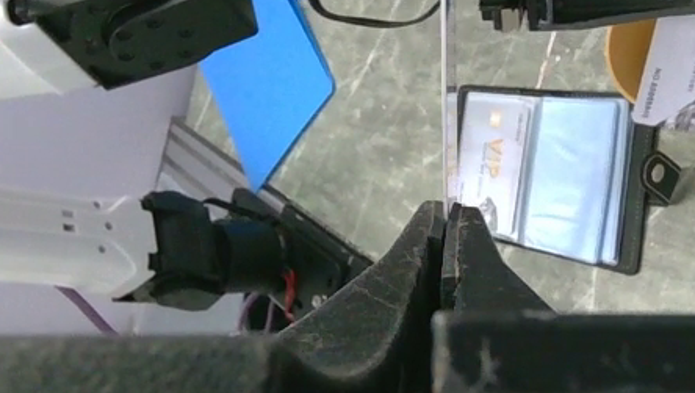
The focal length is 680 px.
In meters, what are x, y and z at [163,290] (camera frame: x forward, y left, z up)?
(0.555, 0.134, -0.069)

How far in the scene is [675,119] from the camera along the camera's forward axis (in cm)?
28.7

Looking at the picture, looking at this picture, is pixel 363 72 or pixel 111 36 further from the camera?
pixel 363 72

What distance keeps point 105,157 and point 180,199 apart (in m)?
0.312

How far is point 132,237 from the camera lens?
0.535m

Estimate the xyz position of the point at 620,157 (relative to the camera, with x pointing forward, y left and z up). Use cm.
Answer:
(37.2, -15.7, 2.2)

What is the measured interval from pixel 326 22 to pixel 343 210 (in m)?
0.177

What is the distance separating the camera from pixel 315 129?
2.089 ft

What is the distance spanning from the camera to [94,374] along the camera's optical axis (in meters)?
0.036

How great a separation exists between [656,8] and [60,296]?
78.7 cm

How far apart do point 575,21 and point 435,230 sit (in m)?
0.173

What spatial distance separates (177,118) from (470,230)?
0.792 m

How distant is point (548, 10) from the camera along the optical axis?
25.7 centimetres

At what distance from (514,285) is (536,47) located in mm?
372

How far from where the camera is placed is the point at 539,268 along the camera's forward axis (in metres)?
0.429

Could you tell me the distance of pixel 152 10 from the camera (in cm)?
27.3

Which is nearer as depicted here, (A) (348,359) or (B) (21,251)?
(A) (348,359)

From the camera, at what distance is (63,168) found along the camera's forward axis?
83.8 cm

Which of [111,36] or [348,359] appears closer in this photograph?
[348,359]

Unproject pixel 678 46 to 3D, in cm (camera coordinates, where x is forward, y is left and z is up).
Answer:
(28.1, -14.8, 6.7)

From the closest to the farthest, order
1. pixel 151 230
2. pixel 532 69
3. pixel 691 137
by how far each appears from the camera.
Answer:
pixel 691 137
pixel 532 69
pixel 151 230

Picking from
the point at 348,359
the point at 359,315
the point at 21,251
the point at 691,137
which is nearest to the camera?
the point at 348,359

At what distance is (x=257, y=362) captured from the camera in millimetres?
35
